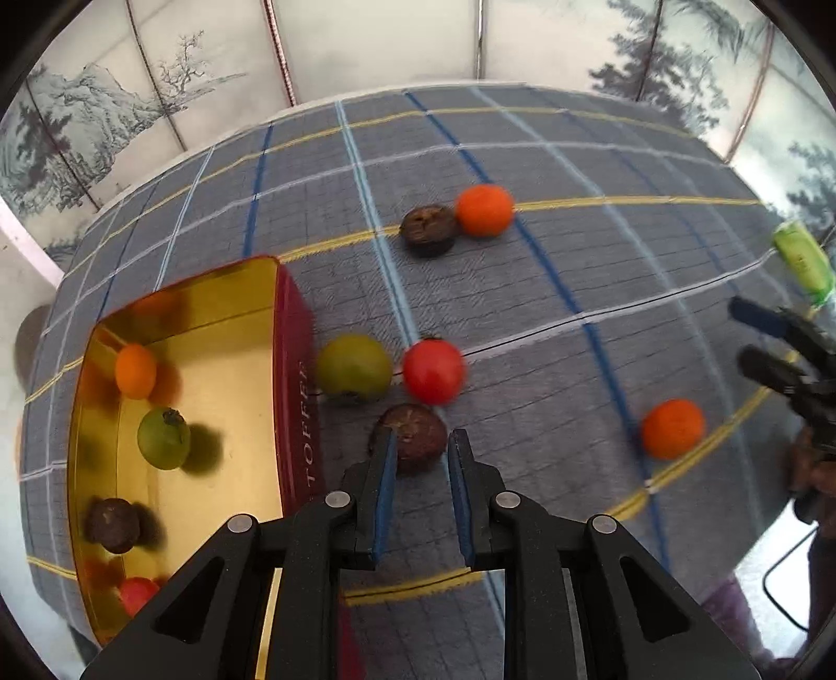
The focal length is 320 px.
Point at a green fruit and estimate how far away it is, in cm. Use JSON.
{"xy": [163, 438], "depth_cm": 13.0}
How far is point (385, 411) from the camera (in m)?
0.148
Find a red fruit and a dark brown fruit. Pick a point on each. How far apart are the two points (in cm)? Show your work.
Red fruit: pixel (433, 364), depth ≈ 14.6 cm
Dark brown fruit: pixel (419, 430), depth ≈ 13.6 cm
Difference across the image ≈ 2.9 cm
Depth difference = 14.6 − 13.6 = 1.0 cm
Distance = √(difference across the image² + depth difference²) = √(2.9² + 1.0²) = 3.1 cm
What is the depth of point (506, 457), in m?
0.150
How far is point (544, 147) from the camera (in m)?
0.278
